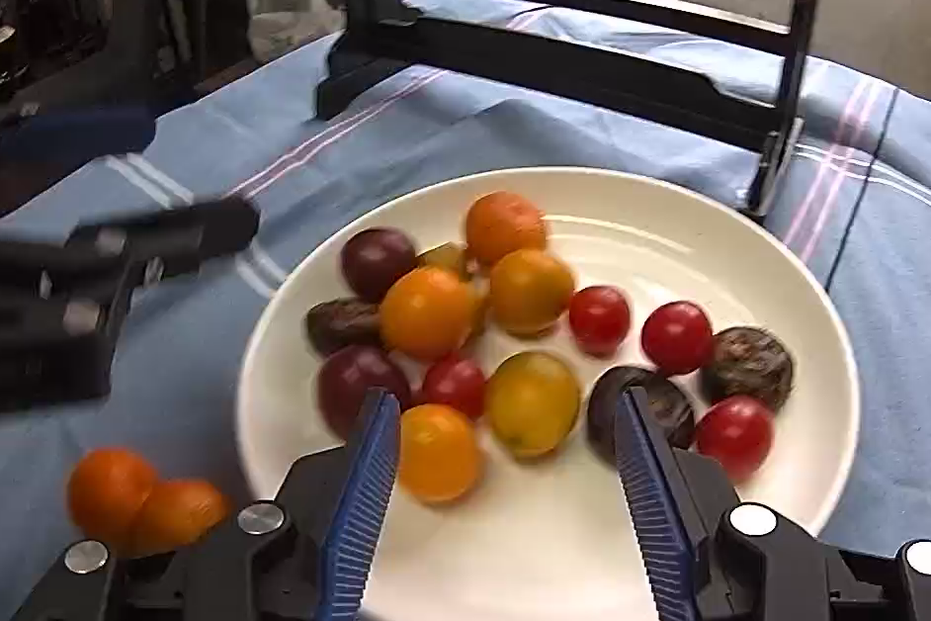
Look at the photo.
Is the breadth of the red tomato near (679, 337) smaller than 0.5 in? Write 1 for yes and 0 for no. 0
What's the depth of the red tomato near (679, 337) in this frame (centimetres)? Around 24.3 cm
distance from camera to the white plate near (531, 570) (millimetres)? Around 194 mm
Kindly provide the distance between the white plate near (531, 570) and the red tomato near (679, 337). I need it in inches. Around 4.3 in
